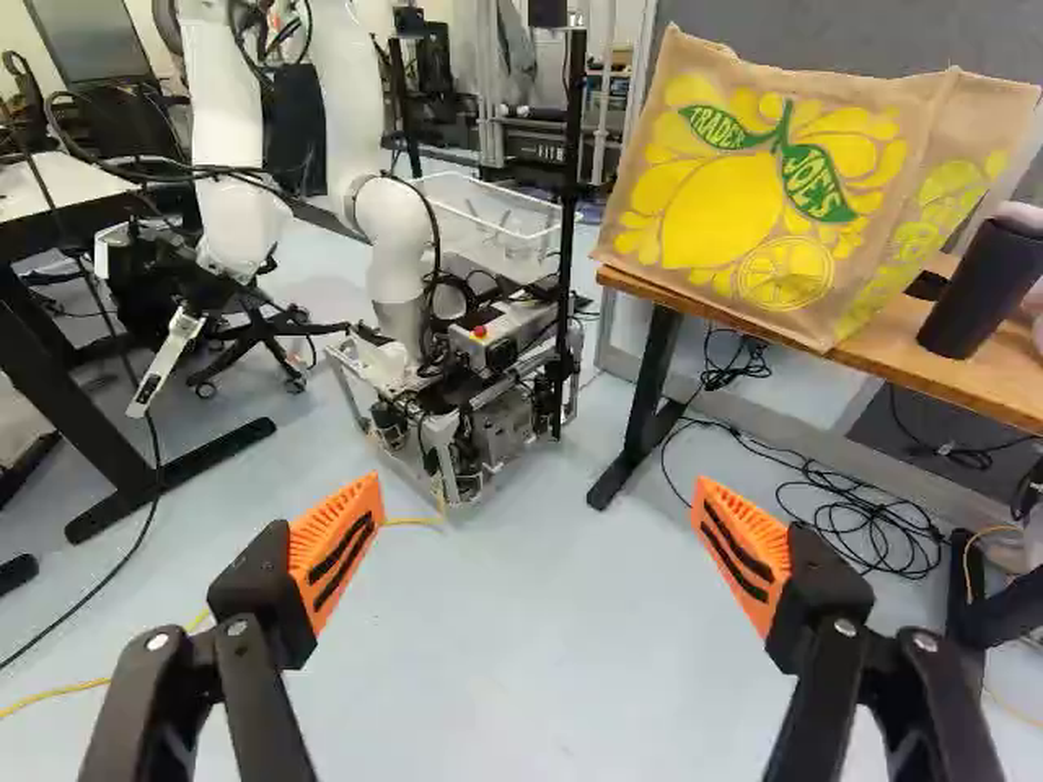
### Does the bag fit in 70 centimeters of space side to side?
yep

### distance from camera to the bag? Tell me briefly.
Around 57.9 centimeters.

